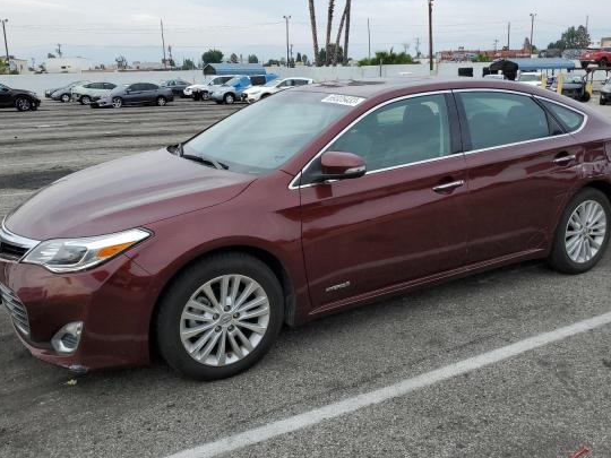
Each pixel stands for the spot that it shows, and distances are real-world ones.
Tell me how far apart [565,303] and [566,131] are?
1316 millimetres

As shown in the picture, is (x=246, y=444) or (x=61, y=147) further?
(x=61, y=147)

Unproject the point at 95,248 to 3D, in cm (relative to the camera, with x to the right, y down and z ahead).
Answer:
(-103, 9, 297)

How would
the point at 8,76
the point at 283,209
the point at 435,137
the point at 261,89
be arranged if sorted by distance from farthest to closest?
the point at 8,76, the point at 261,89, the point at 435,137, the point at 283,209

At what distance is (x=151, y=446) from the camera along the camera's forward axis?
280 cm

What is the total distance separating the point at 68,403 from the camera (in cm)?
316

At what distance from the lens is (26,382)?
336 centimetres

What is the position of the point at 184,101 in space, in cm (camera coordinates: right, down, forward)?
(-776, -824, 3890)

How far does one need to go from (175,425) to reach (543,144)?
10.6 ft

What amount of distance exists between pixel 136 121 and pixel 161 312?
19220 mm

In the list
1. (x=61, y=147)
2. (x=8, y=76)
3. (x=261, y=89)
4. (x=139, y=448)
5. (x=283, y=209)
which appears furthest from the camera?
(x=8, y=76)

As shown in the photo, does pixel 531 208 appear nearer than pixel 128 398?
No

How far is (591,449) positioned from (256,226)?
1912mm

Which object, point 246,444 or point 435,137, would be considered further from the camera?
point 435,137

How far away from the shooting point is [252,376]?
11.2ft

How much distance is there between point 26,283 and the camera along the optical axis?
3.01 metres

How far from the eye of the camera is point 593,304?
4.28 metres

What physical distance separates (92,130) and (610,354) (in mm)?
16501

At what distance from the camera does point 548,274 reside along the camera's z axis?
487 cm

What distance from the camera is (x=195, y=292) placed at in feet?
10.3

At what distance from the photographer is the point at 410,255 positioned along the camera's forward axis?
3.86 metres

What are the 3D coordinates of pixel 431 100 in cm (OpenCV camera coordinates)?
(85, -87, 409)

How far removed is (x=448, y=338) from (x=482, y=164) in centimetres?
120
